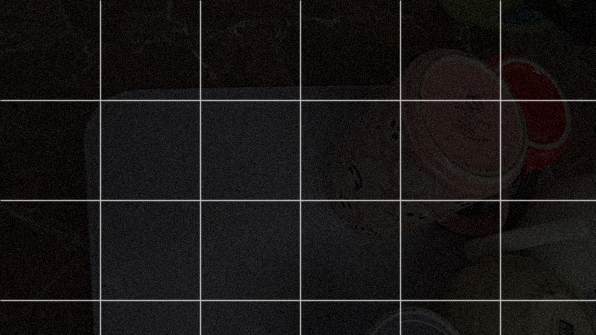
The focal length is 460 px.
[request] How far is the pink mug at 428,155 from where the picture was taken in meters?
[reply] 0.239
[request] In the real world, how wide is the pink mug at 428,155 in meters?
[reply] 0.079
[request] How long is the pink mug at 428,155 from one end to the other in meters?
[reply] 0.136
